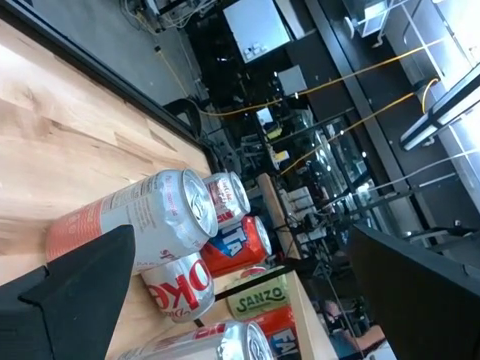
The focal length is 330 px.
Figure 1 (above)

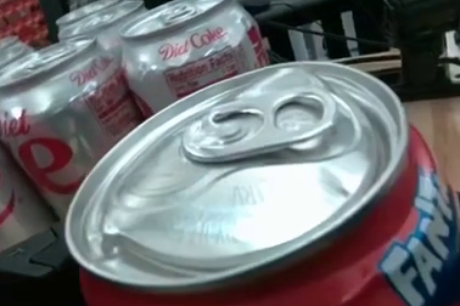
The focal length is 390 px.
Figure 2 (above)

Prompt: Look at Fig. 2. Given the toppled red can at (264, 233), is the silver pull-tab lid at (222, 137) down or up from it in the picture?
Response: Up

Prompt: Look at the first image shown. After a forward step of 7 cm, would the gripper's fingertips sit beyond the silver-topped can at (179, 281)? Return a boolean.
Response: False

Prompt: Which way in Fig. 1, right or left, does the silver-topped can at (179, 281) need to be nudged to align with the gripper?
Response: Right

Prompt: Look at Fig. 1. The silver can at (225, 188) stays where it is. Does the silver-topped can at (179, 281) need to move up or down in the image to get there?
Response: Up

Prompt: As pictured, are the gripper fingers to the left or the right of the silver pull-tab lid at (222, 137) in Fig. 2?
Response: Right

